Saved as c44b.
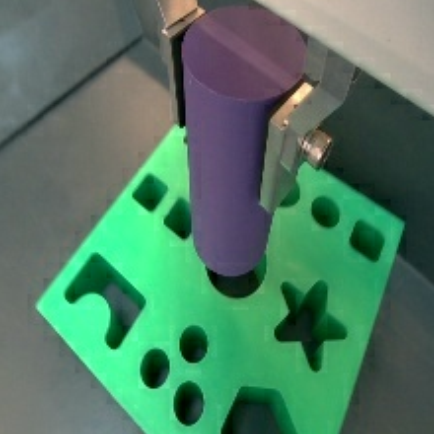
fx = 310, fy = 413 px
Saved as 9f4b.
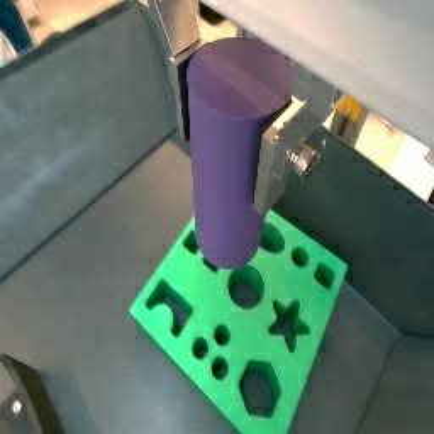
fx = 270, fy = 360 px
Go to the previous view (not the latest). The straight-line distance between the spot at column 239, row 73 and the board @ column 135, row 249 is 176 mm.
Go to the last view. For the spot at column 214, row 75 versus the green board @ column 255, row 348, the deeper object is the green board @ column 255, row 348.
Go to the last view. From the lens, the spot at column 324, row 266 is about 396 mm away.
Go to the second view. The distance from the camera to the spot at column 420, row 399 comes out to 318 mm.
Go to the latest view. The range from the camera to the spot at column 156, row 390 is 366 mm.
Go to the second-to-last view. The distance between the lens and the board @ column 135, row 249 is 264 mm.
